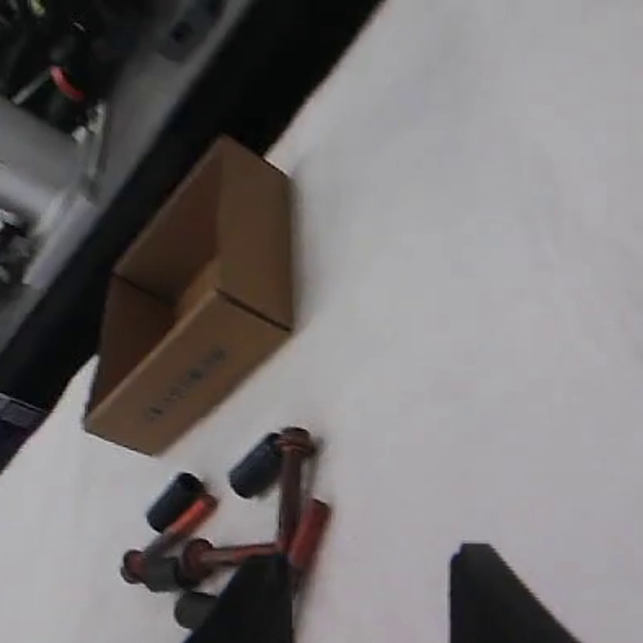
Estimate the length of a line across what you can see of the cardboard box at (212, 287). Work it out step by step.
Real size ≈ 20.1 cm
Edge pixels: (97, 434), (290, 189)
Apparent size = √((290 - 97)² + (434 - 189)²) = 312 px
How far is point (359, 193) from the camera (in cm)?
47.4
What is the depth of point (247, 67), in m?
0.616
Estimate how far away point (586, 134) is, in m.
0.337
